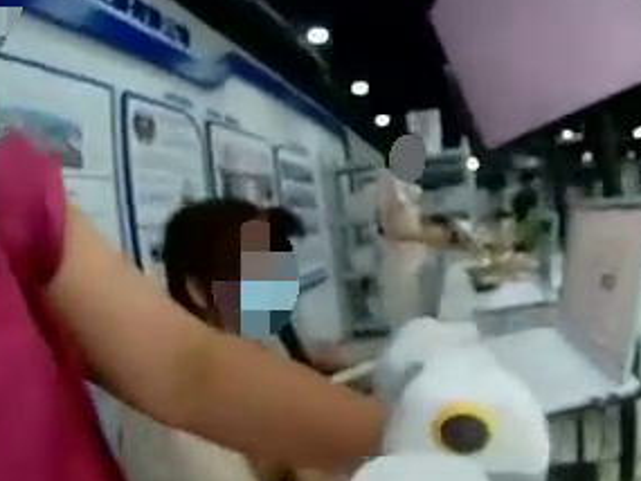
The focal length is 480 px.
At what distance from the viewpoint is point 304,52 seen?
155.84 inches

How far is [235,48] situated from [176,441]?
9.849ft

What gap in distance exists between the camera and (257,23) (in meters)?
3.29

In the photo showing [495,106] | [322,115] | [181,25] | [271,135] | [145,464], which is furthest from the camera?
[322,115]

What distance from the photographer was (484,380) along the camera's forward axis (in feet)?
0.61

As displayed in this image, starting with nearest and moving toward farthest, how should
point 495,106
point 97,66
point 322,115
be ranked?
point 495,106, point 97,66, point 322,115

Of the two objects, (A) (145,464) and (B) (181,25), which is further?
(B) (181,25)

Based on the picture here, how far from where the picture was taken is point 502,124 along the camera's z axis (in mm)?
819

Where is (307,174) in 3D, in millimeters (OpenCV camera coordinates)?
(-130, -593, 4263)

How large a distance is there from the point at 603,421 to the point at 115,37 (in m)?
2.69

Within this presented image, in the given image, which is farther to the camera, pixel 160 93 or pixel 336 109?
pixel 336 109

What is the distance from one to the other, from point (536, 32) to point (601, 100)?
0.515ft

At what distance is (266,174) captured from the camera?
342.8 centimetres

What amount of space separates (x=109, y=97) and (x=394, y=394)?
2.00 metres

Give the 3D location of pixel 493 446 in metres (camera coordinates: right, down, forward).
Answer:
(0.071, 0.086, 0.177)

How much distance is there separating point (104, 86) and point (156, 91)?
40.3 centimetres

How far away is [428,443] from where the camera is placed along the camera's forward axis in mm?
191

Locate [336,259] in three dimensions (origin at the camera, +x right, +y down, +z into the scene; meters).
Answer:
(0.153, 0.185, 4.666)

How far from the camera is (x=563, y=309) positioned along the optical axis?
2.530 feet

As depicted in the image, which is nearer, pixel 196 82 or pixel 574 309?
pixel 574 309

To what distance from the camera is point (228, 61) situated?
2998mm

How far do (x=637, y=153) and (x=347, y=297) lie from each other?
3.43 meters

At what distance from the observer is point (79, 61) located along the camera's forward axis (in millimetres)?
1663
